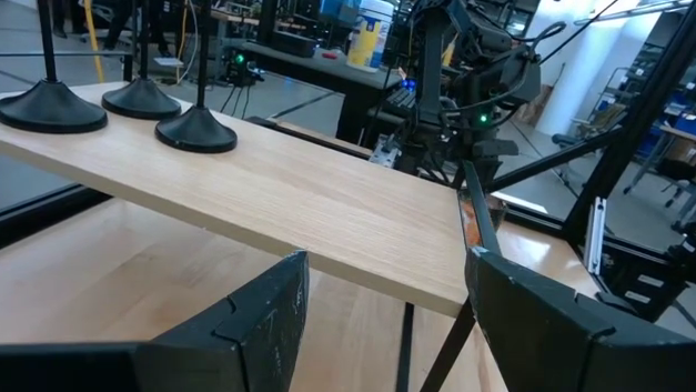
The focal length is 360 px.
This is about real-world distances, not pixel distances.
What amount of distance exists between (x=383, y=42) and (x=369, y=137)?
0.327 meters

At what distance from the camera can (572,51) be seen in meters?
3.690

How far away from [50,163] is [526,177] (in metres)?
0.726

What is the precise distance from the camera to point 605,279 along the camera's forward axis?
29.05 inches

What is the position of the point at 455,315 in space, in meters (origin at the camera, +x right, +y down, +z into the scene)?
(0.063, 0.070, 0.209)

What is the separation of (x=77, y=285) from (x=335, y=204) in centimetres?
25.7

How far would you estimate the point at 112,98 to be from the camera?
0.329 m

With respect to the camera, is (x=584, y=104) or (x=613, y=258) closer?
(x=613, y=258)

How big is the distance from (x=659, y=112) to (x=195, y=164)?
2.552ft

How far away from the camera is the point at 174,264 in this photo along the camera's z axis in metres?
0.384

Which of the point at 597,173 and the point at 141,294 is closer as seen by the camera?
the point at 141,294

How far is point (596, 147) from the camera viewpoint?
26.34 inches

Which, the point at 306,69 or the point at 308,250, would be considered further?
the point at 306,69

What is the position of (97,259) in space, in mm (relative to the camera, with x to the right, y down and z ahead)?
(-255, 64, 364)

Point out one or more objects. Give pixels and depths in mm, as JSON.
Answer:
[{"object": "shelf", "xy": [382, 329], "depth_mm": 375}]

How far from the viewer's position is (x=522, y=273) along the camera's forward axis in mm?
84

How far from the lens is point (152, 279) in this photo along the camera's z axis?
0.359 m

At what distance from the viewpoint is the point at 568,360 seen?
62mm
